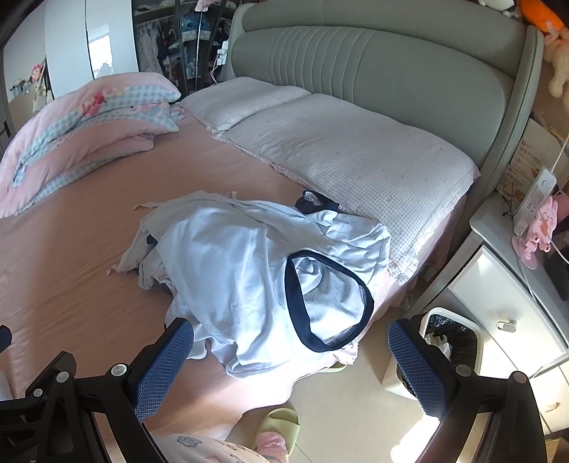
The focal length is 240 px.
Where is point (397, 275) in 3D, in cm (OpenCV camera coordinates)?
(18.4, 7.0, 34.9)

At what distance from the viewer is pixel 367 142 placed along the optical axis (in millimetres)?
497

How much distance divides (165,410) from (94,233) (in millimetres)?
444

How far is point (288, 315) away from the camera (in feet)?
0.733

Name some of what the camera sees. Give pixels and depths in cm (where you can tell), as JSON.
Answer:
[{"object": "white nightstand", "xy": [523, 310]}, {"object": "waste bin", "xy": [446, 345], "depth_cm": 45.3}, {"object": "green slipper", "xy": [281, 421], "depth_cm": 48.8}, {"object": "grey headboard", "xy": [369, 68], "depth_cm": 57.8}]

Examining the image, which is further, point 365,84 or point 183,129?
point 183,129

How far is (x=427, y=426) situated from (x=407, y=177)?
2.416 ft

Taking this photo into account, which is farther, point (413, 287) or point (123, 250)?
point (413, 287)

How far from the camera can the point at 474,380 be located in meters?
0.049

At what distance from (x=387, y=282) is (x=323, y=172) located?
237mm

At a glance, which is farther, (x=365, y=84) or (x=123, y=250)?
(x=365, y=84)

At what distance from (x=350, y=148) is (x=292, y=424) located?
0.707 metres

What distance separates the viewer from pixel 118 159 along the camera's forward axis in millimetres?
703

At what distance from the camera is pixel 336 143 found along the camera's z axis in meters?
0.504

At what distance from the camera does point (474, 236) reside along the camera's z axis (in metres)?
0.403

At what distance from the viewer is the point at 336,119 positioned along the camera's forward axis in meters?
0.621

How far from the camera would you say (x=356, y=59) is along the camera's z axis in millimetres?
598

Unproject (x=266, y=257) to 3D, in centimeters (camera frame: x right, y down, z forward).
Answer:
(-1.9, 2.7, 25.0)
